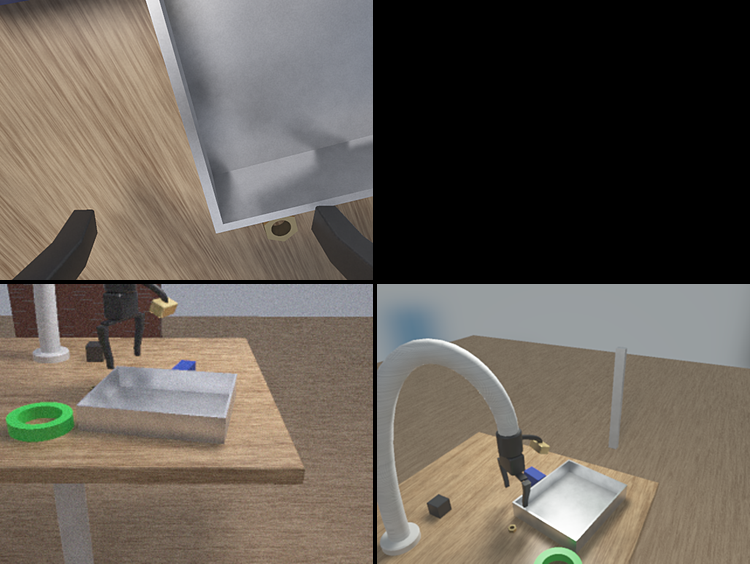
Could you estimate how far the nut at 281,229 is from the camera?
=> 20.1 cm
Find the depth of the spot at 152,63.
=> 16.0 cm
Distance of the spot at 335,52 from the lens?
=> 15.8 cm
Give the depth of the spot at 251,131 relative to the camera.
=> 17.4 cm
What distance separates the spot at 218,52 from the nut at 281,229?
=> 12.0 cm
